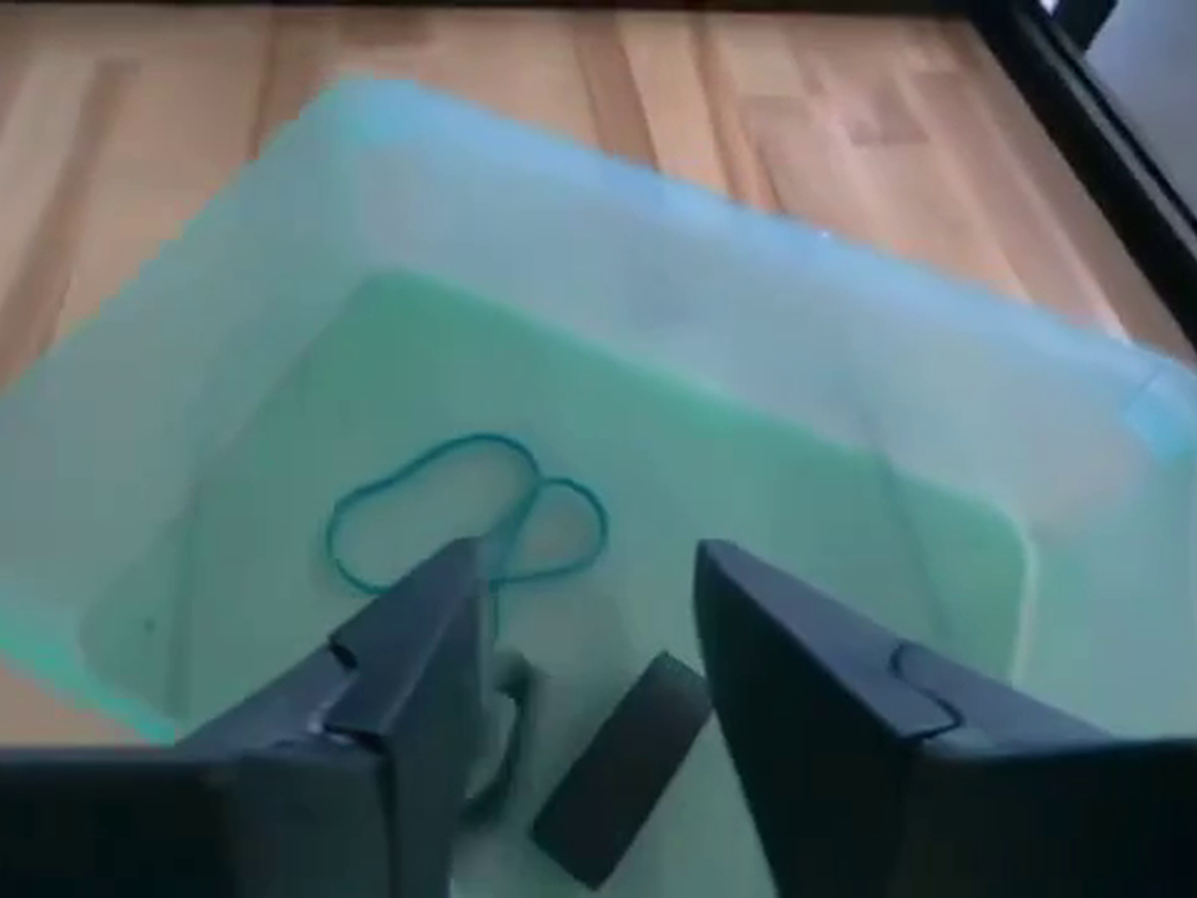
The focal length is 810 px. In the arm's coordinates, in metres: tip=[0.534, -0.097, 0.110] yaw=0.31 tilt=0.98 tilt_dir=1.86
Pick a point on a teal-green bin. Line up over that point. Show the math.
Teal-green bin: at (559, 375)
Going straight down, the gripper lands at: (564, 766)
Gap right in the image ≈ 0.002 m
Gap up in the image ≈ 0.128 m
Image right, in the arm's axes = (cos(yaw), sin(yaw)) = (cos(0.31), sin(0.31)) = (0.952, 0.305)
Image up, in the arm's axes = (-sin(yaw), cos(yaw)) = (-0.305, 0.952)
Move = gap right · image right + gap up · image up = 0.002 · (0.952, 0.305) + 0.128 · (-0.305, 0.952) = (-0.037, 0.122) m
New position = tip + move = (0.534, -0.097) + (-0.037, 0.122) = (0.497, 0.025) m
Length of the move = √((-0.037)² + 0.122²) = 0.127 m
Lined up before the move (within 0.02 m)? 0.127 ≥ 0.02, so no
